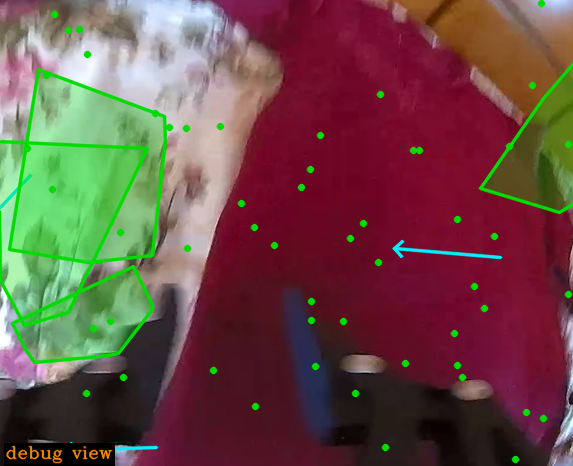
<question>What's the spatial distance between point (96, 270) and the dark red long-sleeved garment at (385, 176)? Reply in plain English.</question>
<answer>They're about 7.1 inches apart.</answer>
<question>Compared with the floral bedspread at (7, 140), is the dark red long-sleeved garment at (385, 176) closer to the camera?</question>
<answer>No.</answer>
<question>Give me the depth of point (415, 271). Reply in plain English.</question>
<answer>Around 8.5 inches.</answer>
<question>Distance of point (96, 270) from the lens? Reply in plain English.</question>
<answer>It's roughly 5.2 inches from the lens.</answer>
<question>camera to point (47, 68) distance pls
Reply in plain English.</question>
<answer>Close to 5.6 inches.</answer>
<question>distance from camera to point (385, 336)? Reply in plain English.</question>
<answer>I'd estimate 7.6 inches.</answer>
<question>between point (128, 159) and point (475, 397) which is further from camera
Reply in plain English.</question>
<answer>The more distant is point (128, 159).</answer>
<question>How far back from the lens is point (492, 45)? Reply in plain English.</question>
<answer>Somewhere near 22.2 inches.</answer>
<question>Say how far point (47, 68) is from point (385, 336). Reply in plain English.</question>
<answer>Somewhere around 8.9 inches.</answer>
